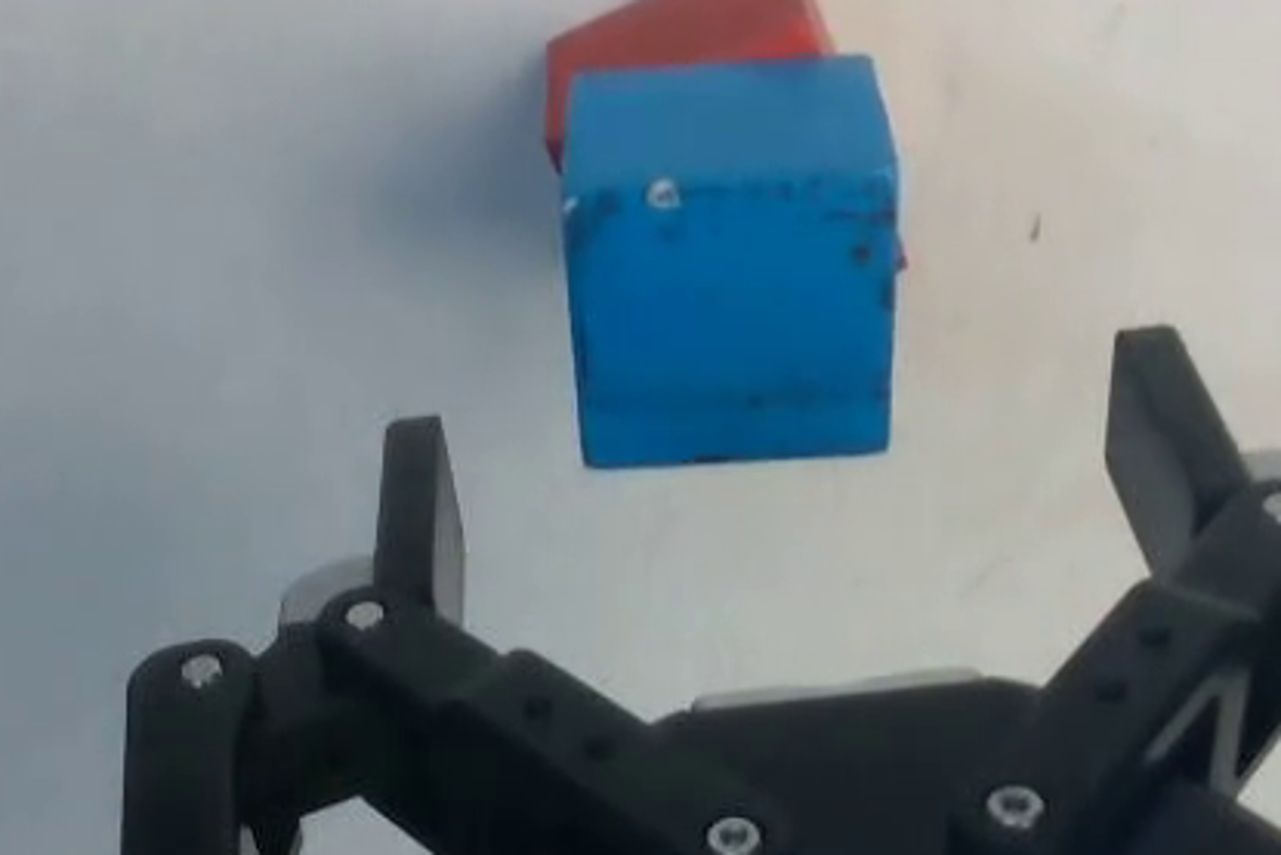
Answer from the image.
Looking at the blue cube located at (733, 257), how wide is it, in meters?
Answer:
About 0.049 m across.
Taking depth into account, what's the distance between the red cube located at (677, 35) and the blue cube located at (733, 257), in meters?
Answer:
Close to 0.073 m.
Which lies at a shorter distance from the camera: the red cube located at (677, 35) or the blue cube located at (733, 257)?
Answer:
Should be the blue cube.
